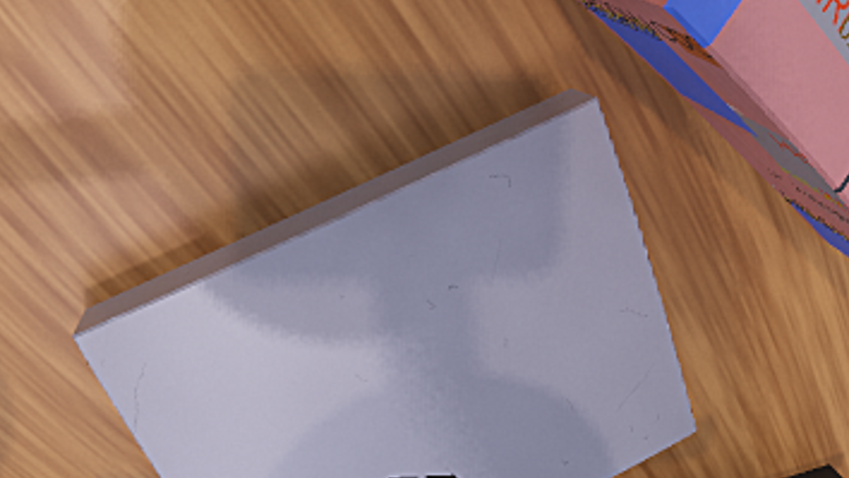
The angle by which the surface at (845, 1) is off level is 0°.
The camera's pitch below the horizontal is 59°.
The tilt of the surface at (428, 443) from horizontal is 10°.
